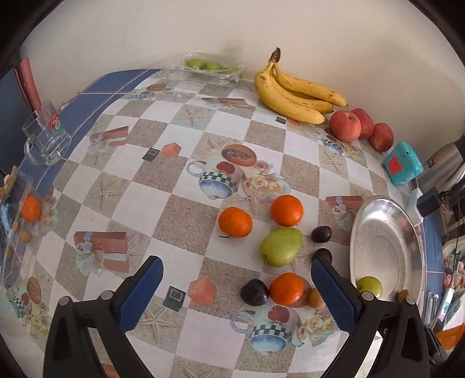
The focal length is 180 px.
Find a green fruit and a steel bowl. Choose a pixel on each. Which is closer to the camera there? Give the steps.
Green fruit: at (280, 247), depth ≈ 17.3 cm
Steel bowl: at (385, 244), depth ≈ 23.0 cm
Comparison: 17.3 < 23.0
Answer: green fruit
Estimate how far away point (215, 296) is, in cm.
17.3
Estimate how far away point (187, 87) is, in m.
0.342
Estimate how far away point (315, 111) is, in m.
0.304
